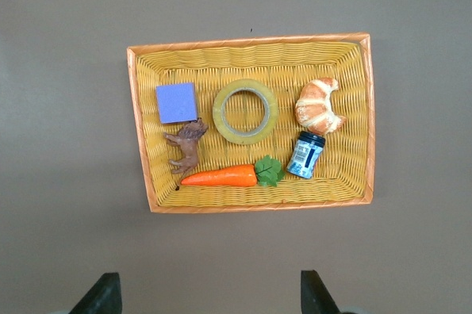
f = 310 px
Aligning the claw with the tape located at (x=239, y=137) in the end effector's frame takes 3 centimeters right and 6 centimeters up.
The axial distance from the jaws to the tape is 38 centimeters.
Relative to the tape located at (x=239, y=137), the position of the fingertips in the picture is lower.
